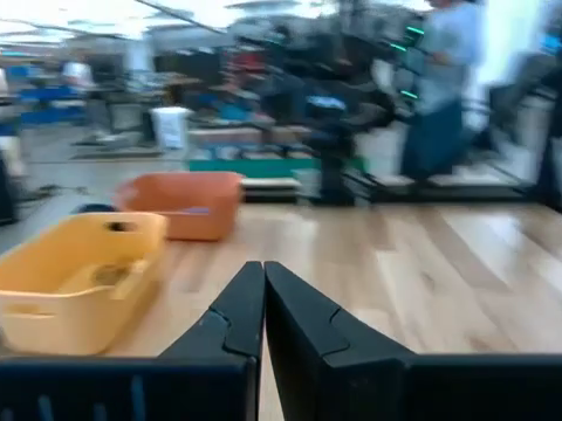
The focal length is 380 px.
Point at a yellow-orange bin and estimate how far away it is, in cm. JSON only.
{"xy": [64, 282], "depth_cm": 49.4}
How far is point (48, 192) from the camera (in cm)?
419.3
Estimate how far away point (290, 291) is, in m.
0.084
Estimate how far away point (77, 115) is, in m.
5.049
